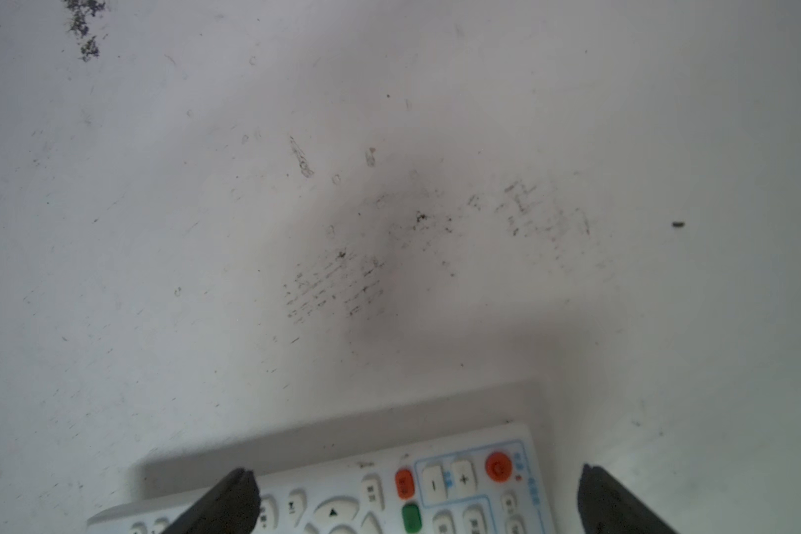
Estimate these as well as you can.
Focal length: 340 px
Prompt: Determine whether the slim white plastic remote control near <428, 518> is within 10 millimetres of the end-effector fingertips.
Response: no

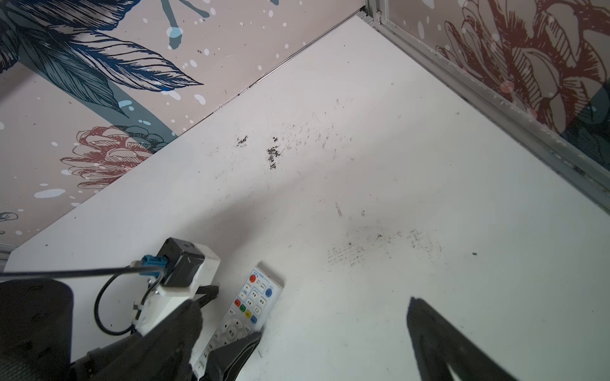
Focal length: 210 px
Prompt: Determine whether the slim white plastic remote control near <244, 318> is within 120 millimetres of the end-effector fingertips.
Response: no

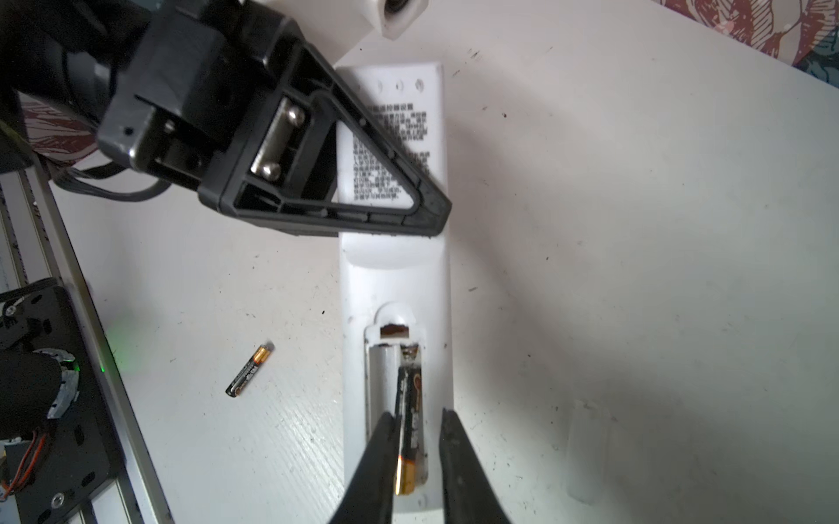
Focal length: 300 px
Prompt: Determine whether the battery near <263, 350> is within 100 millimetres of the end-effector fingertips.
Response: no

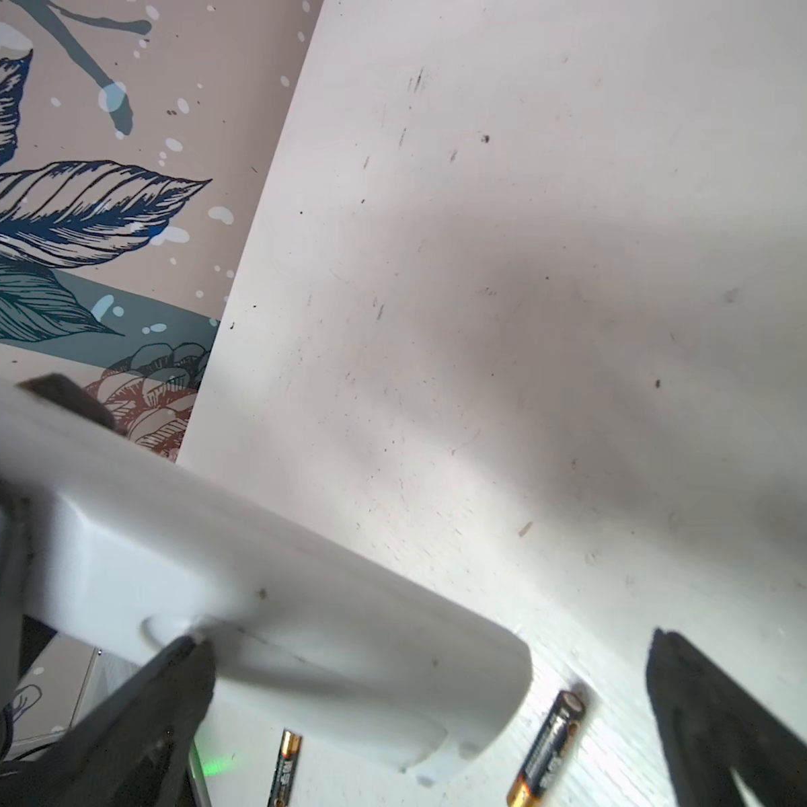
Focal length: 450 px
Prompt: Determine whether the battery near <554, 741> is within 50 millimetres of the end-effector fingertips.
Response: no

